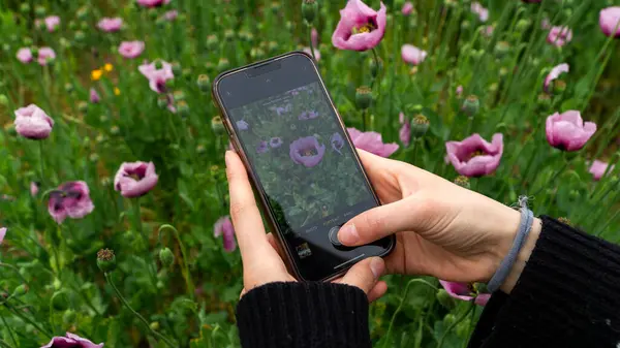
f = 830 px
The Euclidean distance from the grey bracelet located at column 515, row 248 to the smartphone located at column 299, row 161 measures 14.8 centimetres.
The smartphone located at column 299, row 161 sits 54.9 centimetres from the camera.
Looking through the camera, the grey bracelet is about 50.5 centimetres away.
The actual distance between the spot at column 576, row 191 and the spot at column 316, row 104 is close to 24.4 centimetres.
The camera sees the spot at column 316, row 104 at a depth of 56.1 centimetres.
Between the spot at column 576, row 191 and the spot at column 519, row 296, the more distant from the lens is the spot at column 576, row 191.
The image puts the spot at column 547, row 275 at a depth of 49.8 centimetres.
